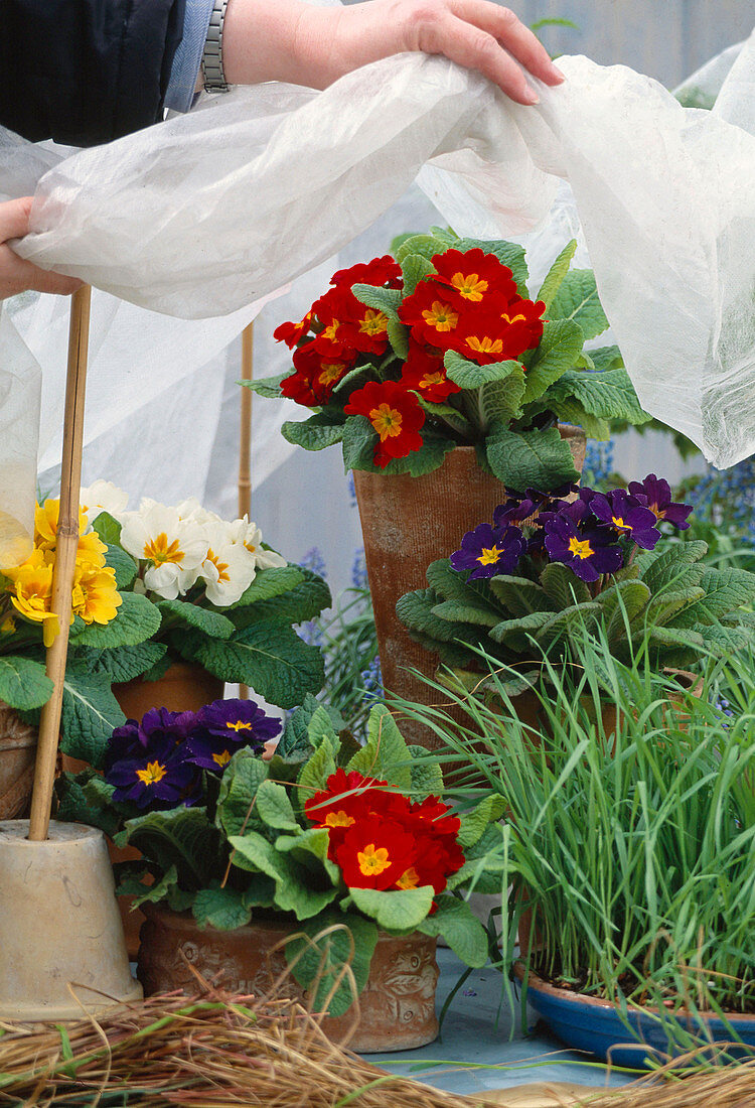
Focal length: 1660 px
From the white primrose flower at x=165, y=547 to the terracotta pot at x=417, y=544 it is 14.9 cm.
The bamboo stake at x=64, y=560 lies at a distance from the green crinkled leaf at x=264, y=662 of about 18.8 cm.
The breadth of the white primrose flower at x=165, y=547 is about 5.6 cm.
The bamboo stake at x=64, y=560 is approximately 0.9 cm in width.
